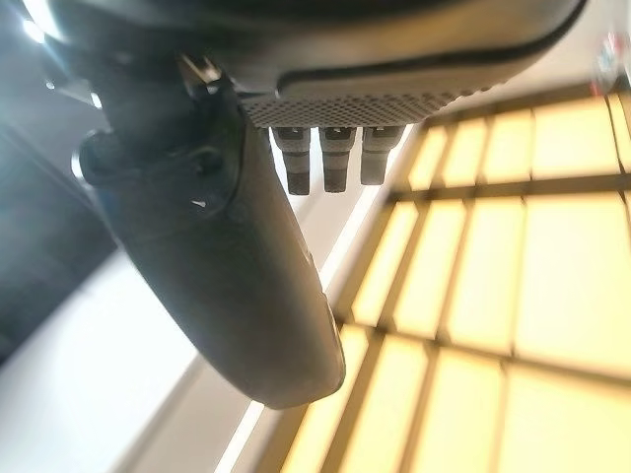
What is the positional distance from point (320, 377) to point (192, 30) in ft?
0.28

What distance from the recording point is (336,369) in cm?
9.4

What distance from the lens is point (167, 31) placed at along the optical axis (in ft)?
0.13

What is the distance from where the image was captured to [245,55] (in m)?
0.05

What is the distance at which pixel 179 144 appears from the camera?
0.05 metres

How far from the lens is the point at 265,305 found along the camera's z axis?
6.6 centimetres

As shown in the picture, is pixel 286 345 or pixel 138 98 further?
pixel 286 345

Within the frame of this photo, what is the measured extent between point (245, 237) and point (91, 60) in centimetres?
3.4

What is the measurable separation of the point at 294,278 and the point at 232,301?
0.046 ft

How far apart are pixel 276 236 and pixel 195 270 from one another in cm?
1.7

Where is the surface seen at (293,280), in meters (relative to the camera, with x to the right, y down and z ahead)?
(-0.005, 0.008, 0.067)

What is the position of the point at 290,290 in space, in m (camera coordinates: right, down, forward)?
(-0.006, 0.010, 0.067)

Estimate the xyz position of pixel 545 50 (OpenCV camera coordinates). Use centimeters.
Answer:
(3.7, -3.2, 4.8)

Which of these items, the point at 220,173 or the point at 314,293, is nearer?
the point at 220,173

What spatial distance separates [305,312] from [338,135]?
83 mm

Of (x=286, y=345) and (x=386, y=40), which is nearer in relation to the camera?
(x=386, y=40)

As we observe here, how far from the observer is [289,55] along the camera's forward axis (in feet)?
0.15

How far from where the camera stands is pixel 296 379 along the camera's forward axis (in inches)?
3.34

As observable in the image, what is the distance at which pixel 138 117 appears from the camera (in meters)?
0.05

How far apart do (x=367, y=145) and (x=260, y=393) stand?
0.11m

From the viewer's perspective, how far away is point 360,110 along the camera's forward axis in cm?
7.5
